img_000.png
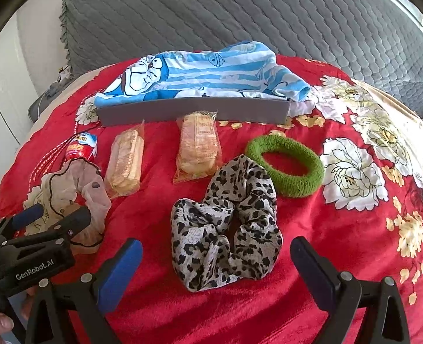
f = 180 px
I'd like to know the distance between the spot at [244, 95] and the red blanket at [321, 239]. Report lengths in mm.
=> 183
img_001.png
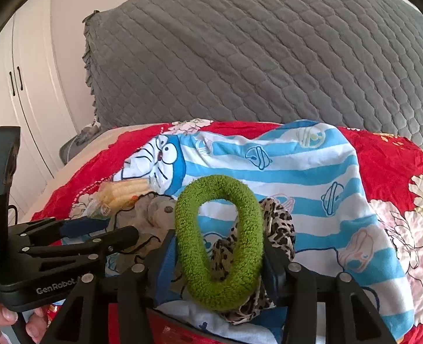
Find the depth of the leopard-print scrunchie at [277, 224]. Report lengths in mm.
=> 134
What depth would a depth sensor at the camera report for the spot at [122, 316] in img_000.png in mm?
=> 90
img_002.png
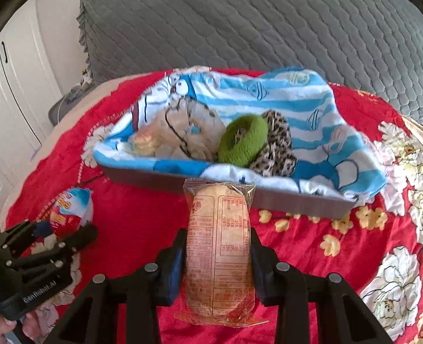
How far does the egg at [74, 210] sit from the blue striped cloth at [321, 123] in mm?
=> 302
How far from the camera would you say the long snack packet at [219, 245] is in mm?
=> 90
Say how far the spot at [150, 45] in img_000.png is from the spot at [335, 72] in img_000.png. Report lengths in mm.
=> 610
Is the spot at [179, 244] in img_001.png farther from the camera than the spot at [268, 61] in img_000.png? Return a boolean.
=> false
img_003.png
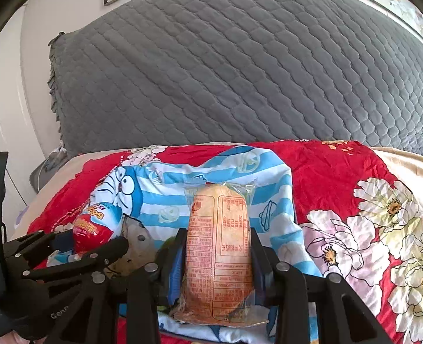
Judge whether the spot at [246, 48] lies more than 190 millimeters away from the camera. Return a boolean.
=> true
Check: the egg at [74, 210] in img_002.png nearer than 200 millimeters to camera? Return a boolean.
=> true
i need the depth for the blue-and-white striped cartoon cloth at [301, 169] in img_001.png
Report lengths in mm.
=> 199
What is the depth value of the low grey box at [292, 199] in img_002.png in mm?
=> 142
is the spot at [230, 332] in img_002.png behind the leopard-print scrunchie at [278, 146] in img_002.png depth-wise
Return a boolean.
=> false
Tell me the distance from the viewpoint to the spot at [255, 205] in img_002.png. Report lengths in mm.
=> 165
